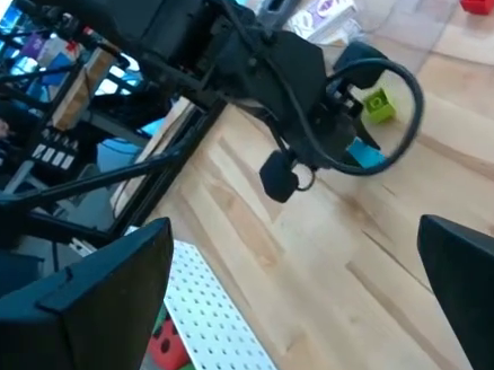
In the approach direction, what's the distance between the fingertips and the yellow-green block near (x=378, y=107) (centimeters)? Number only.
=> 35.4
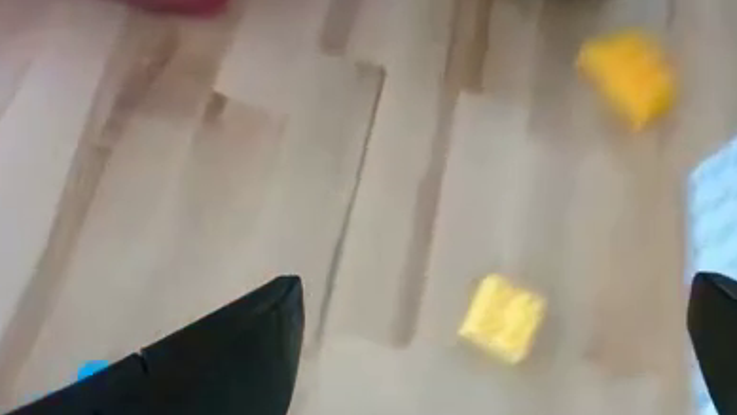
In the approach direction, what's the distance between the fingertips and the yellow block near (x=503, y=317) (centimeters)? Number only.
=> 15.9
